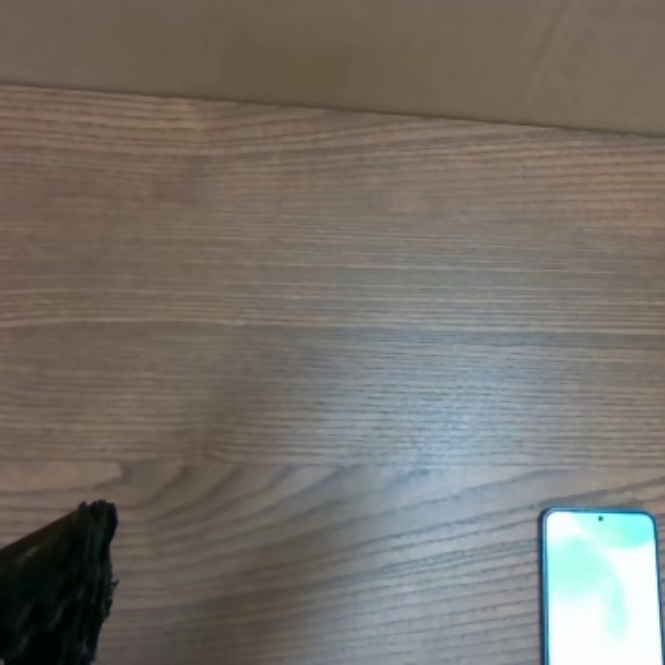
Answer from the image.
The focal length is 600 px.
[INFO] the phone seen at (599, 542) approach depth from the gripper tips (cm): 21.1
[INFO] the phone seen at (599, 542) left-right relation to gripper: right
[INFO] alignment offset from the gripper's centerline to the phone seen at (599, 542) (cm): right 12.5, then down 21.2
